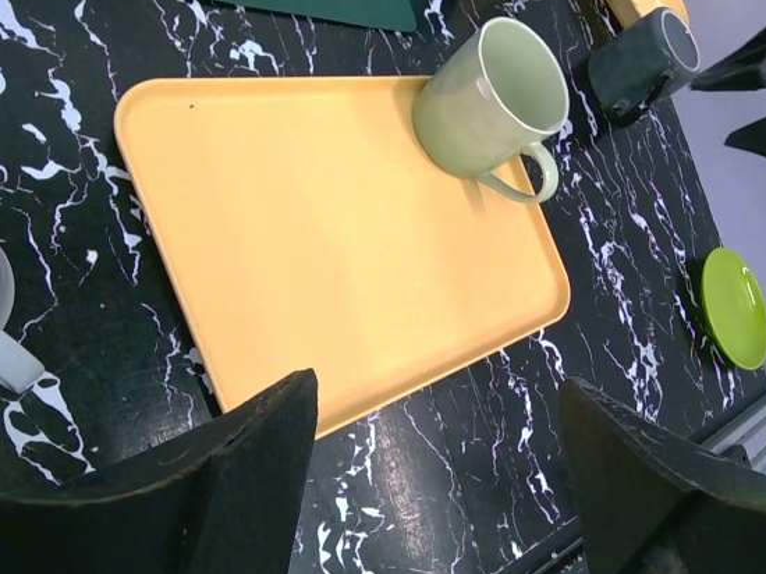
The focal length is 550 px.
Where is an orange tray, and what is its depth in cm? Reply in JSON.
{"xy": [321, 248], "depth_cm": 35.0}
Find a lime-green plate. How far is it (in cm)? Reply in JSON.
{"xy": [738, 319], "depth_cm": 66.9}
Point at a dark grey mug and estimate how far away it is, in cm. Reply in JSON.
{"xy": [651, 60], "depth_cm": 55.0}
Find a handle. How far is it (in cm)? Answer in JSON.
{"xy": [534, 151], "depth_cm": 38.5}
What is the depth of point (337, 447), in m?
0.329
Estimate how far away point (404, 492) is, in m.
0.349
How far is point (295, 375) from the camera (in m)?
0.135
